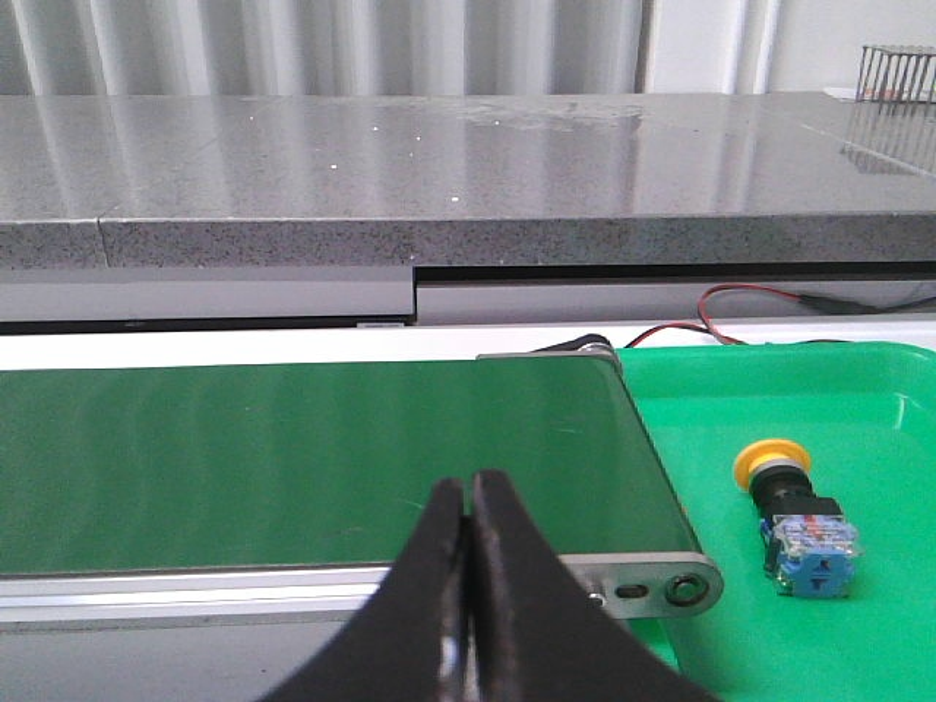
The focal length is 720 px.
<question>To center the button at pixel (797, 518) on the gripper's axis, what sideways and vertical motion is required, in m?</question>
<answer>Move the gripper 0.148 m right and 0.123 m down.</answer>
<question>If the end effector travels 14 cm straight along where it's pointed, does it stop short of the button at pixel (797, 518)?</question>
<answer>Yes.</answer>
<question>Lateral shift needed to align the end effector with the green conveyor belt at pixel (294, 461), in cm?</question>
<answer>Best guess: 7.7 cm left.</answer>
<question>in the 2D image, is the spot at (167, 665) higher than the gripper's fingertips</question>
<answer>No.</answer>
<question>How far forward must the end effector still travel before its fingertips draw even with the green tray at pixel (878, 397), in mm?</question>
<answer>336 mm along the approach axis.</answer>
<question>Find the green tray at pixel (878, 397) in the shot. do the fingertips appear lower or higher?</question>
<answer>In the shot, the fingertips appear lower than the green tray at pixel (878, 397).</answer>
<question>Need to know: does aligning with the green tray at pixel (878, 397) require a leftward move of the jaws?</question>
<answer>No.</answer>
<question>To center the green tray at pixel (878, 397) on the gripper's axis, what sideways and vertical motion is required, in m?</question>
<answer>Move 0.266 m right and 0.135 m down.</answer>
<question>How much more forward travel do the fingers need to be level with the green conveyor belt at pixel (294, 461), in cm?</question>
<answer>17.4 cm forward.</answer>
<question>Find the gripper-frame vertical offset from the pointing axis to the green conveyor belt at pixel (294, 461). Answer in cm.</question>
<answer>Move 9.0 cm down.</answer>
